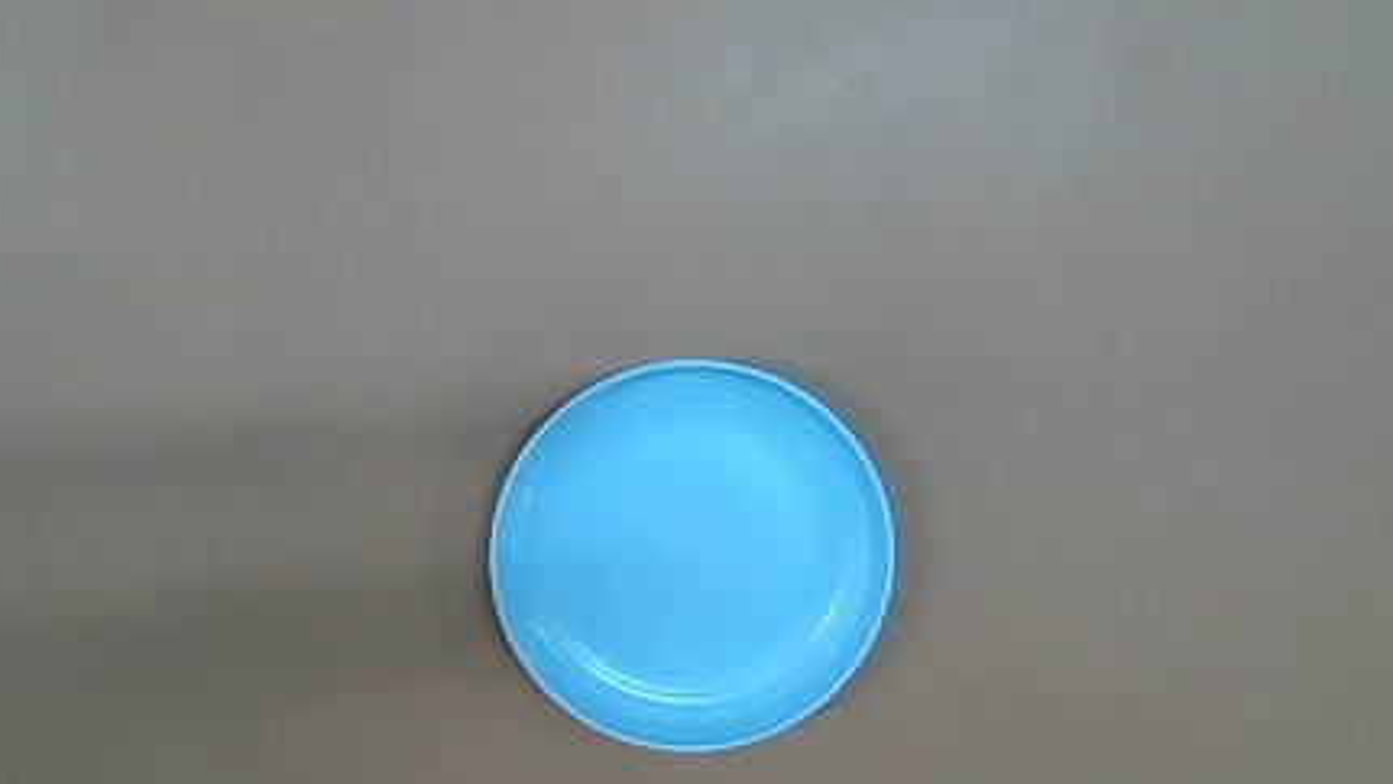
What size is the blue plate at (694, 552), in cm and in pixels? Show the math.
True size ≈ 19.6 cm
Opposite edges: (490, 555), (892, 555)
Apparent size = 892 − 490 = 402 px
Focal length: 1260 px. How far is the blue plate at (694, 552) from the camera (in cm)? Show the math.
Distance from the camera = focal length × true size ÷ apparent size = 1260 × 19.6 ÷ 402 = 61.4 cm
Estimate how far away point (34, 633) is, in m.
0.63
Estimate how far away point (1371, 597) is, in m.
0.65
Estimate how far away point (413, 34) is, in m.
0.59
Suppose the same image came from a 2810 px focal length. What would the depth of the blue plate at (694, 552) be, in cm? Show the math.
Distance from the camera = focal length × true size ÷ apparent size = 2810 × 19.6 ÷ 402 = 137.0 cm
